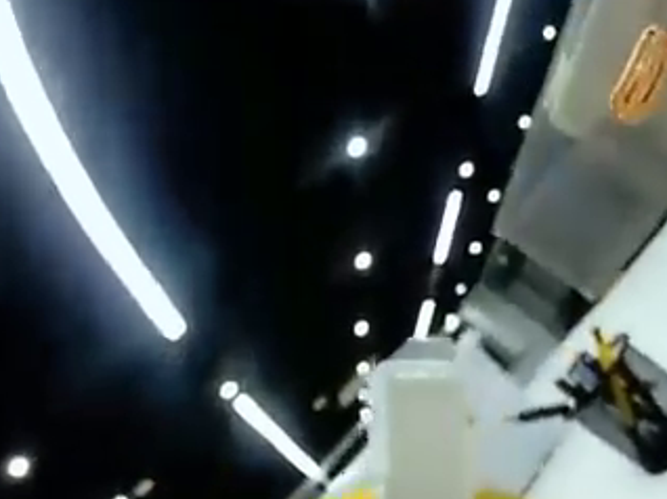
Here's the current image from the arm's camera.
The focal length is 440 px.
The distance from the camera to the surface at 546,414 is 0.30 m.
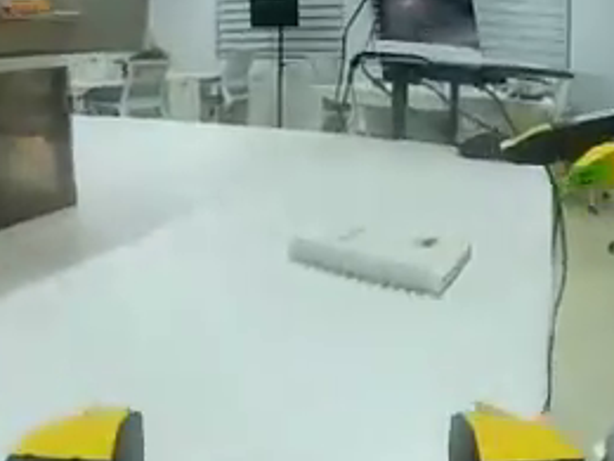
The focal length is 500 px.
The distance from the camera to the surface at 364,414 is 0.20 m.
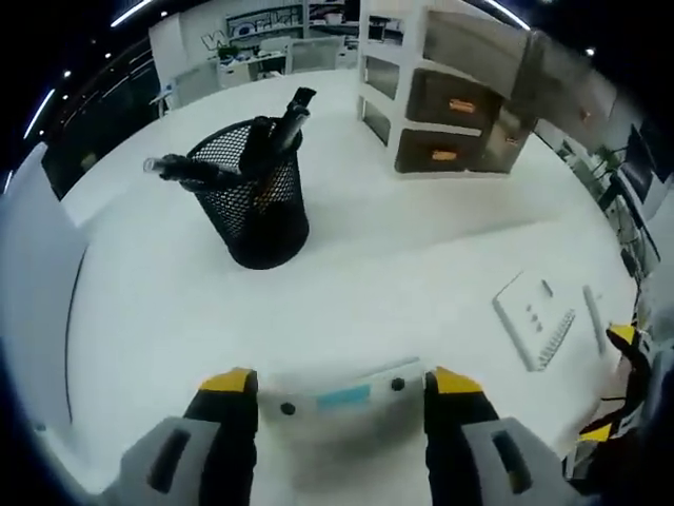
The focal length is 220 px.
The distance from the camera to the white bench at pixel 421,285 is 0.18 m.
